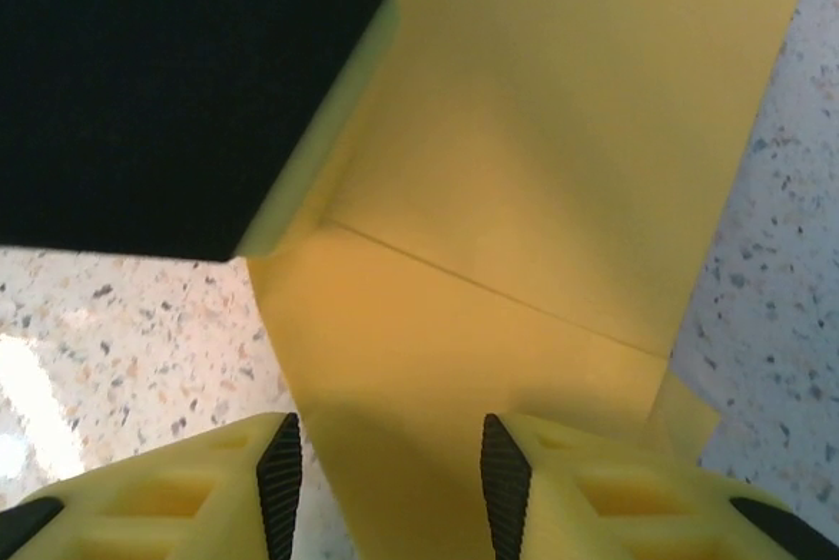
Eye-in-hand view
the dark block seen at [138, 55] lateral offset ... left by 0.020 m
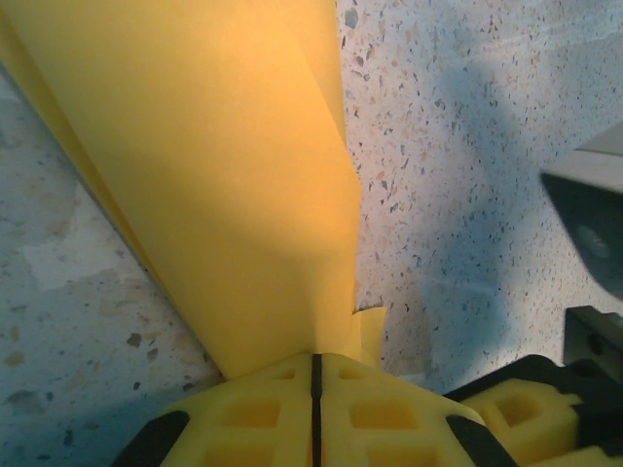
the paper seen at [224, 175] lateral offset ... left by 0.017 m
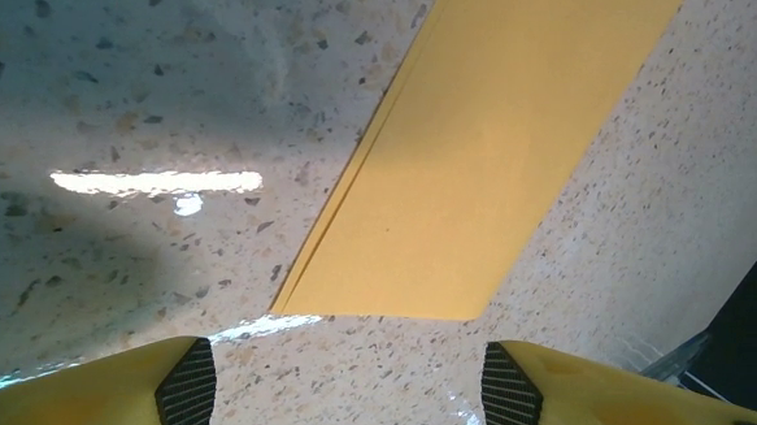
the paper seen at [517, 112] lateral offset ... right by 0.045 m
